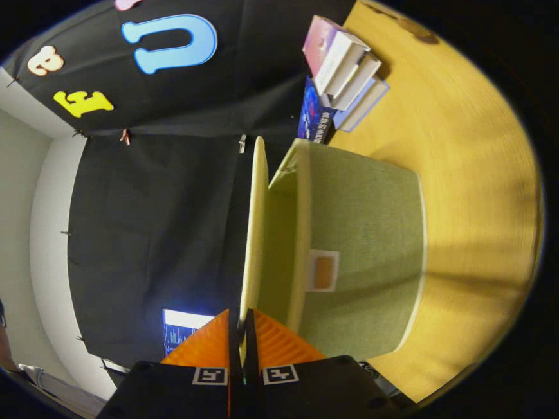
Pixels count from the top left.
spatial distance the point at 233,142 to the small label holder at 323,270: 105.5 centimetres
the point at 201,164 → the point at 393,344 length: 112.2 centimetres
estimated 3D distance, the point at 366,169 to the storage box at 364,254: 9.8 centimetres
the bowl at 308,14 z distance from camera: not visible
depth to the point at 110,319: 78.7 centimetres
